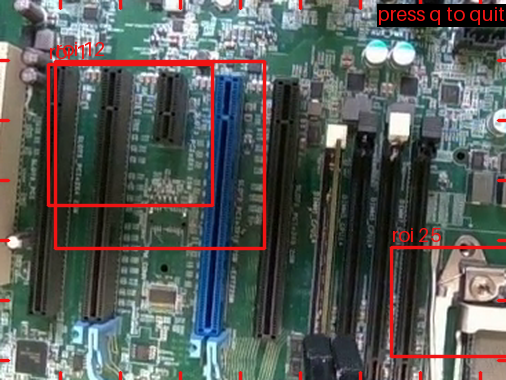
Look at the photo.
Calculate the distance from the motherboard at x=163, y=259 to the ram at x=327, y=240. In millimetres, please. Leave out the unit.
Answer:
60
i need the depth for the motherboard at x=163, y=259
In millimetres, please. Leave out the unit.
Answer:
199
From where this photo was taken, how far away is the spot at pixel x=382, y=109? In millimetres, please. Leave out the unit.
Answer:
190
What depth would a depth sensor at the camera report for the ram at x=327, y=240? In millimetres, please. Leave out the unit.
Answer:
190
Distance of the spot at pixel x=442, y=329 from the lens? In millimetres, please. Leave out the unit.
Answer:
184
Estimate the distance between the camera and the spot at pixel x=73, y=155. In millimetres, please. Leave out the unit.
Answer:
202
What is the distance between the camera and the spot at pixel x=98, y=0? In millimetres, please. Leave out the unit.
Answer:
203
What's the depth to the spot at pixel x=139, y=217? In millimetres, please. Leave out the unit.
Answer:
200
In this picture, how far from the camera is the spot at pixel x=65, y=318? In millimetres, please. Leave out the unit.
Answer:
203
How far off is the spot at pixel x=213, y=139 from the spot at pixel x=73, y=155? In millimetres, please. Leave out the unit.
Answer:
54
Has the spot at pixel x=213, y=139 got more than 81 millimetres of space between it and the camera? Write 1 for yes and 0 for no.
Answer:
1
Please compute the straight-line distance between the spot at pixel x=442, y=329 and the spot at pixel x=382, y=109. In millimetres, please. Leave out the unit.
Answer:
79
